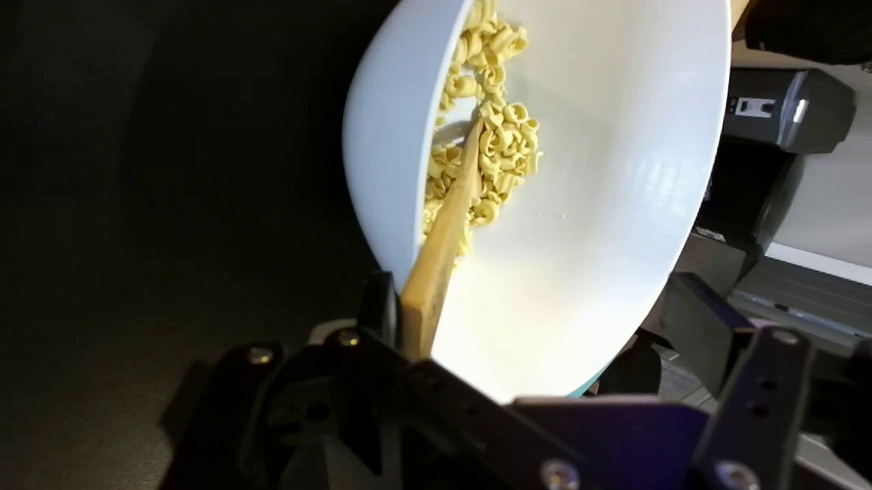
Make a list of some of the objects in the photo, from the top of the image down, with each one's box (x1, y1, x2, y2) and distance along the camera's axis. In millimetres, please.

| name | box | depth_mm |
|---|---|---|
| white bowl | [343, 0, 730, 402] | 374 |
| yellow pasta piece | [488, 23, 518, 56] | 355 |
| yellow pasta piece | [501, 27, 528, 60] | 368 |
| yellow pasta piece | [462, 31, 484, 62] | 352 |
| yellow pasta piece | [451, 37, 468, 73] | 348 |
| yellow pasta piece | [467, 49, 499, 68] | 366 |
| yellow pasta piece | [481, 65, 505, 93] | 386 |
| yellow pasta piece | [446, 76, 478, 97] | 360 |
| yellow pasta piece | [478, 101, 504, 130] | 390 |
| yellow pasta piece | [503, 103, 529, 124] | 404 |
| yellow pasta piece | [479, 154, 500, 178] | 395 |
| yellow pasta piece | [475, 199, 499, 225] | 408 |

